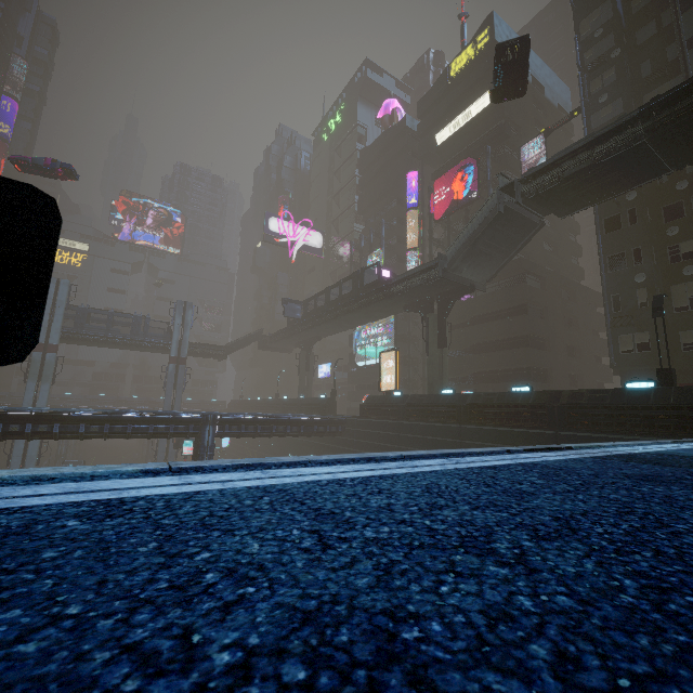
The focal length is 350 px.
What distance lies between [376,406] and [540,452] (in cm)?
2584

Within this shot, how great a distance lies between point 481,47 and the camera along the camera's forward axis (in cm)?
3953

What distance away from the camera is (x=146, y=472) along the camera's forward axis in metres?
2.70

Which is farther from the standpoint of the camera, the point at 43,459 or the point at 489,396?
the point at 43,459

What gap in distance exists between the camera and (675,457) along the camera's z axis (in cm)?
505

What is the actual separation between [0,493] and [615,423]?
66.5 feet

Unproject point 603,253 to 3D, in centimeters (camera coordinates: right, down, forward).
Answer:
(1902, -685, 2562)

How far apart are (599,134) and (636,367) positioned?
49.8 ft

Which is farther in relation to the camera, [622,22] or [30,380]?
[30,380]

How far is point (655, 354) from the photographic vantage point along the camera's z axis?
22359mm

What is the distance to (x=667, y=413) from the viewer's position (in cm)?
1445

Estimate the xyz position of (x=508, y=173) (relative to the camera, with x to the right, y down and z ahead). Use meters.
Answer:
(17.04, -18.18, 36.47)

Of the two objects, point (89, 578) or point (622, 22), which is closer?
point (89, 578)

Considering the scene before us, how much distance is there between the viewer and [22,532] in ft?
4.46

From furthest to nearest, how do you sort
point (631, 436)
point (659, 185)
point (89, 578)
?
1. point (659, 185)
2. point (631, 436)
3. point (89, 578)

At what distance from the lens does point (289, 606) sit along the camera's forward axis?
909 mm

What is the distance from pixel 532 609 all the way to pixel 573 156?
80.9 ft

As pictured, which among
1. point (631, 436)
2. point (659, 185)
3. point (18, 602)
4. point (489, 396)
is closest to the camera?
point (18, 602)

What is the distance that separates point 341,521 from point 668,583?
1.18 m

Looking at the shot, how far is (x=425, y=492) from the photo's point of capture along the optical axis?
2287 mm

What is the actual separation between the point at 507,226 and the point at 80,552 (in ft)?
92.2

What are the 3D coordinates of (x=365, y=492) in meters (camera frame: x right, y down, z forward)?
(0.12, 0.94, 2.23)

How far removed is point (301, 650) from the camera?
0.75 m
